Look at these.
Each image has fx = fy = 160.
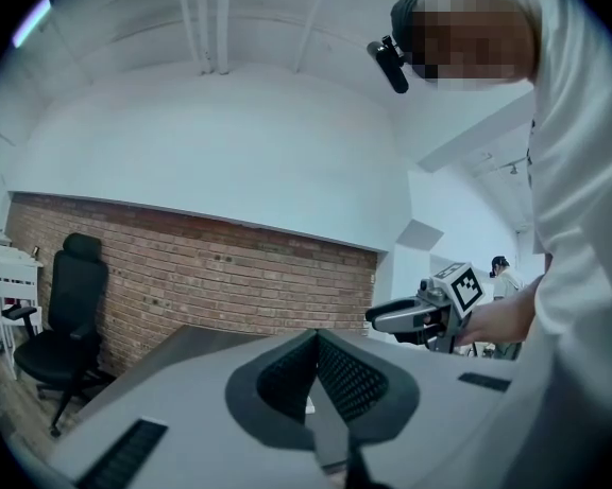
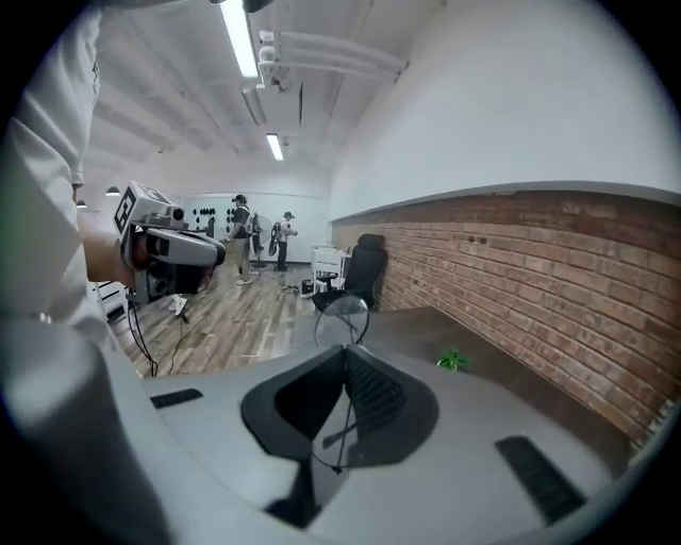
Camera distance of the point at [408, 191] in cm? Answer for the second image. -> 105cm
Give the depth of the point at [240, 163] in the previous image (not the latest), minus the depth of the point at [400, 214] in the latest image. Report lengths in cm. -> -47cm
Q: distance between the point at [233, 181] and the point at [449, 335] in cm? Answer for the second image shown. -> 603cm
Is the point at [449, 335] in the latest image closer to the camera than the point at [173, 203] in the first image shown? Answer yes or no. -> yes
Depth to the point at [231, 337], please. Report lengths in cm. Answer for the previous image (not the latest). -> 80cm
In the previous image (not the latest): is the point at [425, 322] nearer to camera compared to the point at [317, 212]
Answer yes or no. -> yes
